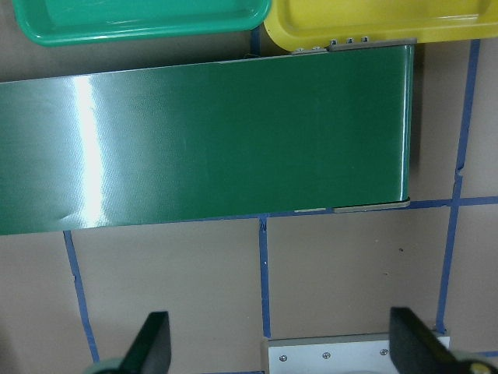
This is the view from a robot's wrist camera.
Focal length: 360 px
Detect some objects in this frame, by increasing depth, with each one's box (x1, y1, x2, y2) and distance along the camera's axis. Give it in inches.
- green plastic tray: [13, 0, 270, 46], 14.5 in
- yellow plastic tray: [265, 0, 498, 51], 14.8 in
- white metal plate: [268, 334, 398, 374], 20.0 in

